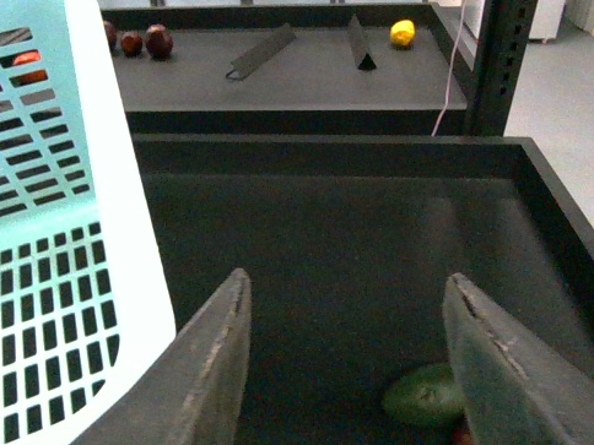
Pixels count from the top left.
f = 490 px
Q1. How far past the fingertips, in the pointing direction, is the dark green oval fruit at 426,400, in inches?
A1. 8.8 in

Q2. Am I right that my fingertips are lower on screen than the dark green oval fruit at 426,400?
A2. No

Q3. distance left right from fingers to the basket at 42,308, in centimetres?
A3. Left 20.3 cm

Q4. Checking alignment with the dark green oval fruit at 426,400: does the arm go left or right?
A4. Right

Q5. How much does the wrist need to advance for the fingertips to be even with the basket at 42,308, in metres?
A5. 0.187 m

